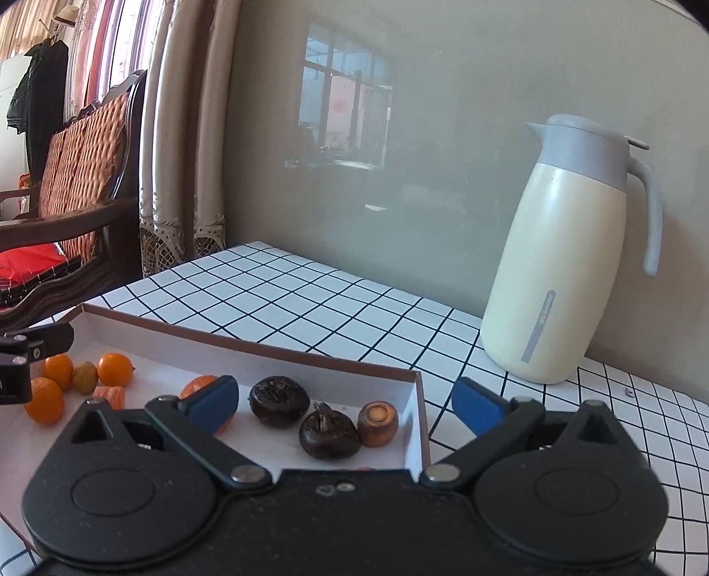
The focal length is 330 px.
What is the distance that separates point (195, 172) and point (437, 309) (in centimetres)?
50.2

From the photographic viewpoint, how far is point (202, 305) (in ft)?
1.253

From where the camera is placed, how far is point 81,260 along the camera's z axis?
69.9 cm

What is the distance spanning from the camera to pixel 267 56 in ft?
1.616

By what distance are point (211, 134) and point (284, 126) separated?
0.141 meters

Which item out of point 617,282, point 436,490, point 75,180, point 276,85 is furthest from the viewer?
point 75,180

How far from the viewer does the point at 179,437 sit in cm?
6.5

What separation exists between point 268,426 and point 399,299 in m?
0.273

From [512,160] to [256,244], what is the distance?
0.455 meters

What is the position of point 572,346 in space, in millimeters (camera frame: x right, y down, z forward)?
(232, 47, 279)

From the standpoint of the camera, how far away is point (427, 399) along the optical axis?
0.284 meters

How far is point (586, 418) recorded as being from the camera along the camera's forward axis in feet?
0.231

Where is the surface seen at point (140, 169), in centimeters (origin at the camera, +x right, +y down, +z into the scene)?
(-41.6, -26.5, 53.5)

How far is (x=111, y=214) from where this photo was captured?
22.82 inches

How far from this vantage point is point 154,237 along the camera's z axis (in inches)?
22.39

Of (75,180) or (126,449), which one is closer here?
(126,449)

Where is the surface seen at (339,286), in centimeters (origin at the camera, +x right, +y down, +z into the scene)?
(-1.0, -2.1, 47.2)

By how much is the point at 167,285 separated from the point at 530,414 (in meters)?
0.457

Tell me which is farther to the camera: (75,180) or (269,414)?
(75,180)

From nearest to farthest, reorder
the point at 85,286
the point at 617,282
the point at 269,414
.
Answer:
1. the point at 269,414
2. the point at 617,282
3. the point at 85,286

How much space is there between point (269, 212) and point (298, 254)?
101mm

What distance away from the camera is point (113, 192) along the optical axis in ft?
2.002

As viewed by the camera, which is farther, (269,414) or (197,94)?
(197,94)
